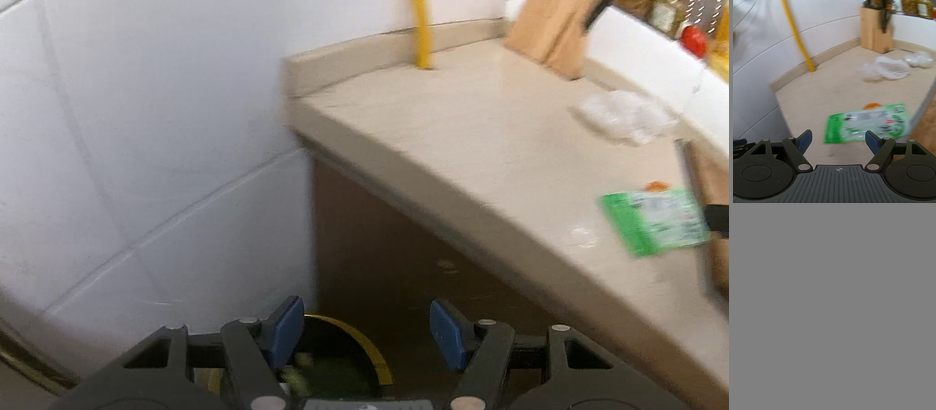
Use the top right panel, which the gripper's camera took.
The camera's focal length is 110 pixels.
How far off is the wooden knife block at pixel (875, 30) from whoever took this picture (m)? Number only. 0.413
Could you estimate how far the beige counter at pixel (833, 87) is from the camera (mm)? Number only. 362
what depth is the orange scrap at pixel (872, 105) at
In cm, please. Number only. 26.1
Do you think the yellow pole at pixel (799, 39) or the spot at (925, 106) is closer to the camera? spot at (925, 106)
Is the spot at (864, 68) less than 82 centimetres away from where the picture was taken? yes
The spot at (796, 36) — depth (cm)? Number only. 39.6
